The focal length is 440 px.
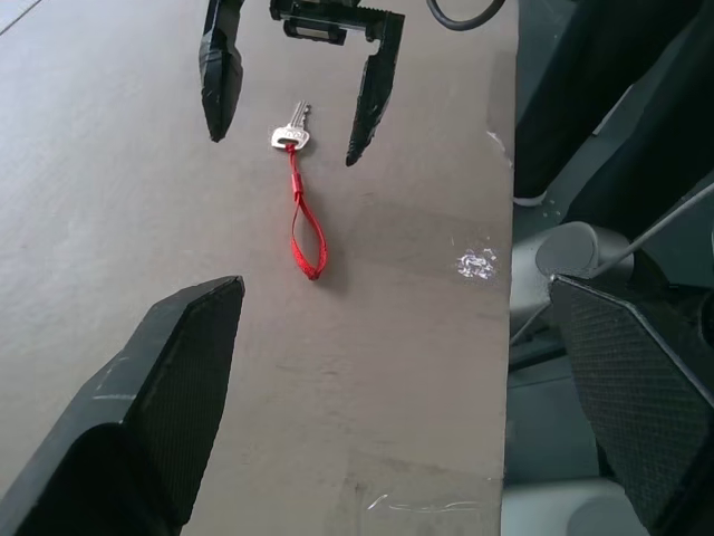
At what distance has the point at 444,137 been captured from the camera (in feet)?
0.998

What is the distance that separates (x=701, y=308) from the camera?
26.1 centimetres

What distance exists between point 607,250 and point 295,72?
0.296 metres

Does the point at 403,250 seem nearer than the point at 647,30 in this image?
Yes

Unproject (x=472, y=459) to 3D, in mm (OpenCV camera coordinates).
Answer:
(52, 85, 196)

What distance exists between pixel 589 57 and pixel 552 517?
2.569ft

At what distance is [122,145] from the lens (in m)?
0.281

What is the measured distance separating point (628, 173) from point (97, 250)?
88.5 centimetres

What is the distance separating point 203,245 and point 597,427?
0.213 m

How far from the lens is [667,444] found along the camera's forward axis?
0.210 ft

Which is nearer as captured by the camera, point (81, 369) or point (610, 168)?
point (81, 369)

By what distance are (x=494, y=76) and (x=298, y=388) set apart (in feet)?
0.930

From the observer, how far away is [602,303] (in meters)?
0.082

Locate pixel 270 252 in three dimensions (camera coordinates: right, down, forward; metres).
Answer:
(-0.047, -0.009, 0.246)

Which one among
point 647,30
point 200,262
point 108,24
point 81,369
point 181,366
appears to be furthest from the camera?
point 647,30

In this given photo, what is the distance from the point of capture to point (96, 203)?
0.837ft

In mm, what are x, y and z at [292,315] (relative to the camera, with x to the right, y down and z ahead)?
(-32, 24, 227)

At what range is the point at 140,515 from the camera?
0.063 m

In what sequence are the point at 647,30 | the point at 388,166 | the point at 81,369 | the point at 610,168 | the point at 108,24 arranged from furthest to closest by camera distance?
the point at 610,168 → the point at 647,30 → the point at 108,24 → the point at 388,166 → the point at 81,369

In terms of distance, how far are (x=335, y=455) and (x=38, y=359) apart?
5.75 inches

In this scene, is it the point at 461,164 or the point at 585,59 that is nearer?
the point at 461,164

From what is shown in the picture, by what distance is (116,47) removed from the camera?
13.28 inches

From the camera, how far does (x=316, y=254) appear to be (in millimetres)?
247
